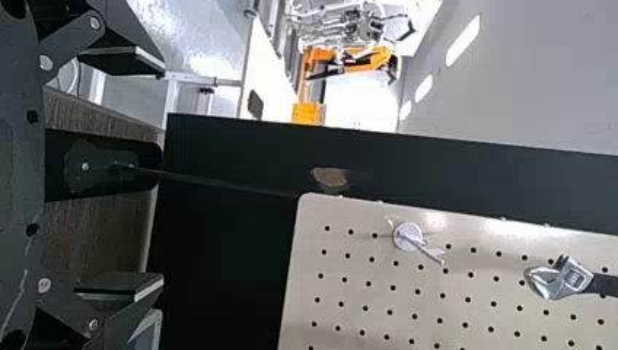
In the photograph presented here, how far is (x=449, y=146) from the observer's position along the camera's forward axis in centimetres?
46.4

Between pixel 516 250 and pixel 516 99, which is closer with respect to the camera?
pixel 516 250

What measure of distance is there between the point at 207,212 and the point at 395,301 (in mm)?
324

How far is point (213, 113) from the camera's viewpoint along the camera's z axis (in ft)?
7.85

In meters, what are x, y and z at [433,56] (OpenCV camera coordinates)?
(2.117, -2.008, 5.348)

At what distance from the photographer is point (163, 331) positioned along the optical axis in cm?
53.1

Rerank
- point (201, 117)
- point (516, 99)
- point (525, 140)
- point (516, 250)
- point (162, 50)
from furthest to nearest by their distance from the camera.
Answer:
point (516, 99)
point (525, 140)
point (162, 50)
point (201, 117)
point (516, 250)

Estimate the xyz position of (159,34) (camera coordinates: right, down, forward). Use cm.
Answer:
(-78.7, -73.5, 164.6)

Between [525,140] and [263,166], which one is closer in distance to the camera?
[263,166]

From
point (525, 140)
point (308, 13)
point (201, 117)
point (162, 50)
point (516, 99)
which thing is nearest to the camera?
point (201, 117)

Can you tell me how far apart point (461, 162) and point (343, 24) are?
3.49 metres

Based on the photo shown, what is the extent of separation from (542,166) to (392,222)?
0.24m

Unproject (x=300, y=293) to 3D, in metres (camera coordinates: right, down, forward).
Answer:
(-0.010, 0.147, 0.386)

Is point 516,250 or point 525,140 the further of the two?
point 525,140

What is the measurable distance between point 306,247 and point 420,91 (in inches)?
229.31

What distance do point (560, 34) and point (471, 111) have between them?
125.7 centimetres

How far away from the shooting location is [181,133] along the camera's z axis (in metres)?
0.54

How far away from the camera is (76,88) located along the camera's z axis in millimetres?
1187

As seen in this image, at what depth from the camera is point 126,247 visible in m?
0.49

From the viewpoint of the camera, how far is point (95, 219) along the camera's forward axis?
420mm

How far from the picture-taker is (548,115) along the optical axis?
8.457 feet

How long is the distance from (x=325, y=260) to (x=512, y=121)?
3.32 metres

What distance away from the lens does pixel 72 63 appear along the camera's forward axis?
3.795 feet
